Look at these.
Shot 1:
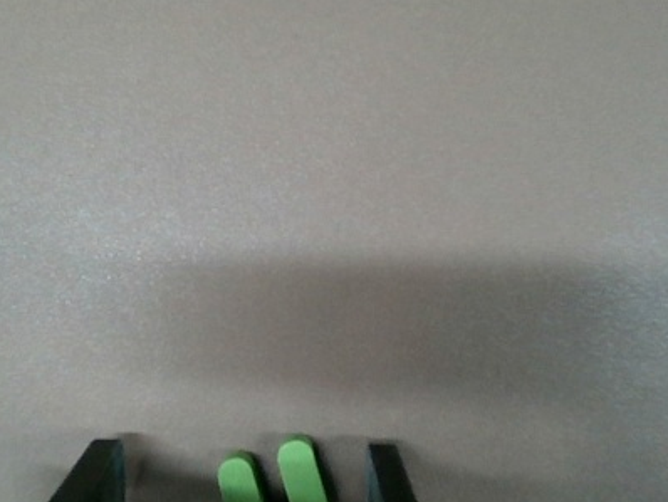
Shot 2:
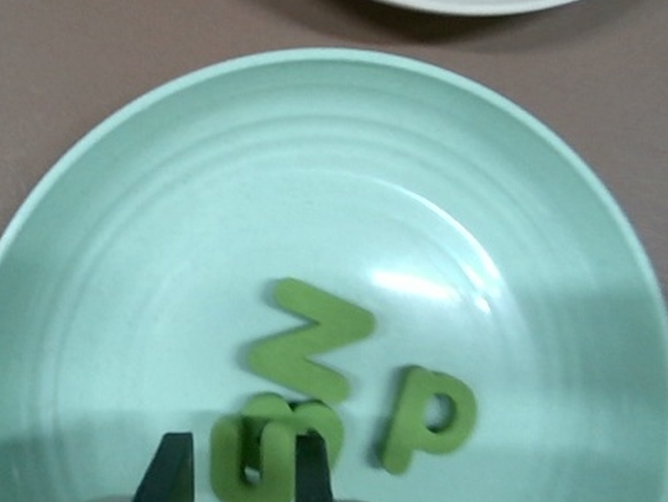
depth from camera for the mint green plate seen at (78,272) about 18 centimetres
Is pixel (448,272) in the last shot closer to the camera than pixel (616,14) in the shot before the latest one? no
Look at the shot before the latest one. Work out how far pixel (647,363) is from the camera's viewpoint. about 16 centimetres
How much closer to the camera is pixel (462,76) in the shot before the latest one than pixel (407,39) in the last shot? 5 centimetres
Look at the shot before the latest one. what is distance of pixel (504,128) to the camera about 16 centimetres
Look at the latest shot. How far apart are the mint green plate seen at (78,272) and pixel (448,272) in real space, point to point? about 11 centimetres
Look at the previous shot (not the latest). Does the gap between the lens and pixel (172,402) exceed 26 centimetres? no
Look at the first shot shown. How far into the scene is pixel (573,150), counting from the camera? about 16 centimetres
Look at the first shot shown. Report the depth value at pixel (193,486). about 16 centimetres
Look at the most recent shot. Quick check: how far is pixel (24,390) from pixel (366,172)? about 12 centimetres
